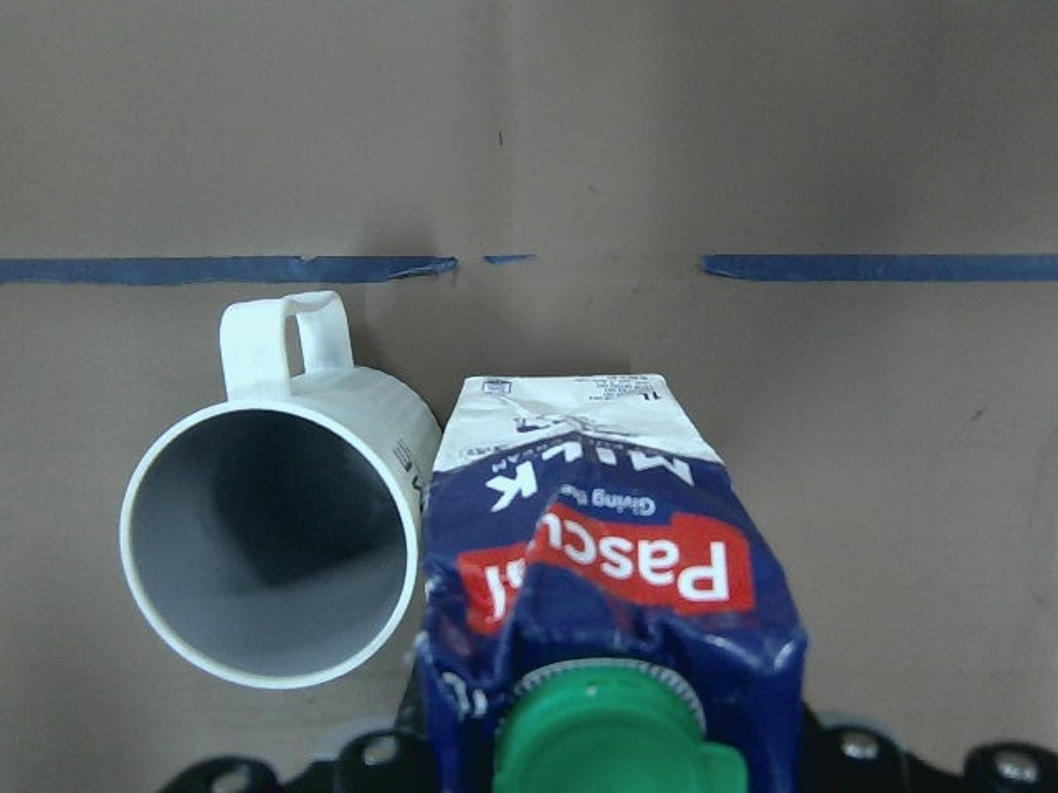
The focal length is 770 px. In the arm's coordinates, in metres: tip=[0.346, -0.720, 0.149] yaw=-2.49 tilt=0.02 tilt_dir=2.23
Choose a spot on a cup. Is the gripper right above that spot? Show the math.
Cup: pixel (270, 511)
Going straight down, the gripper lands at: (565, 499)
Error right in the picture ≈ -0.111 m
Error up in the picture ≈ 0.003 m
Picture right, in the arm's axes = (cos(yaw), sin(yaw)) = (cos(-2.49), sin(-2.49)) = (-0.795, -0.606)
Picture up, in the arm's axes = (-sin(yaw), cos(yaw)) = (0.606, -0.795)
Move = error right × picture right + error up × picture up = -0.111 × (-0.795, -0.606) + 0.003 × (0.606, -0.795) = (0.090, 0.065) m
Target = tip + move = (0.346, -0.720) + (0.090, 0.065) = (0.436, -0.655) m
Distance to move = √(0.090² + 0.065²) = 0.111 m
Lined up (within 0.02 m)? 0.111 ≥ 0.02, so no
